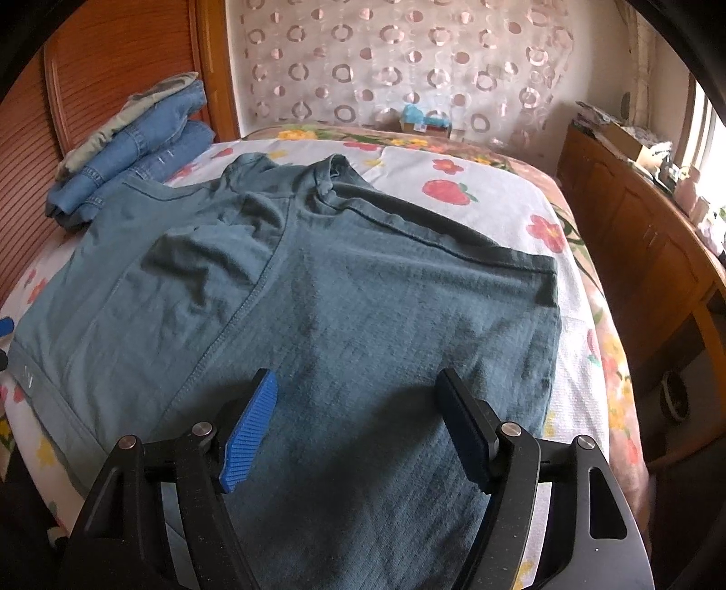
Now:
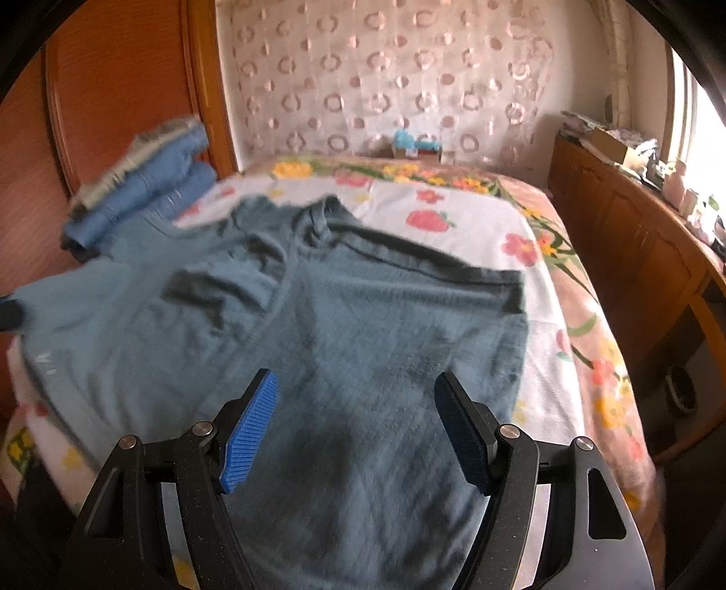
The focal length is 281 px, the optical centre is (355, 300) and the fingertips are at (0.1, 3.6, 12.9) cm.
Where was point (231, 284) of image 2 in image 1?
[216, 251]
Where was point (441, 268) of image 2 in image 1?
[465, 246]
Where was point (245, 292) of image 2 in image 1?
[232, 260]
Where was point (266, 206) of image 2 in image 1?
[264, 166]
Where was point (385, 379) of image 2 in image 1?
[400, 379]
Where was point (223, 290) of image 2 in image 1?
[207, 258]
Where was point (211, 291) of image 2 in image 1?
[194, 259]
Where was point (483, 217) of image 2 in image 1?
[506, 194]
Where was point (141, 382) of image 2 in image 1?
[113, 367]
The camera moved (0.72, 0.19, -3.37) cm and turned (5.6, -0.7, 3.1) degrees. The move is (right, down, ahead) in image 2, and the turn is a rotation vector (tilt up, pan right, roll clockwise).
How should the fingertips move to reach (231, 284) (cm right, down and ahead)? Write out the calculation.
Match in image 1: (216, 251)
Lens distortion: too large to triangulate
Depth ≈ 19.6 cm
Right of the camera ≈ -9.3 cm
Down from the camera ≈ -1.2 cm
From the fingertips = (right, down, depth) - fingertips = (-9.3, -1.2, 19.6) - (0.1, 3.6, 12.9) = (-9.4, -4.8, 6.7) cm
Would closing now pinch that exact spot? no
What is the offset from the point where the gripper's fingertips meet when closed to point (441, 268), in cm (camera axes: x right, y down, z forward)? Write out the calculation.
Match in image 1: (465, 246)
Lens distortion: too large to triangulate
Depth ≈ 21.2 cm
Right of the camera ≈ 6.8 cm
Down from the camera ≈ -2.5 cm
From the fingertips = (right, down, depth) - fingertips = (6.8, -2.5, 21.2) - (0.1, 3.6, 12.9) = (6.7, -6.1, 8.3) cm
Would closing now pinch that exact spot? no
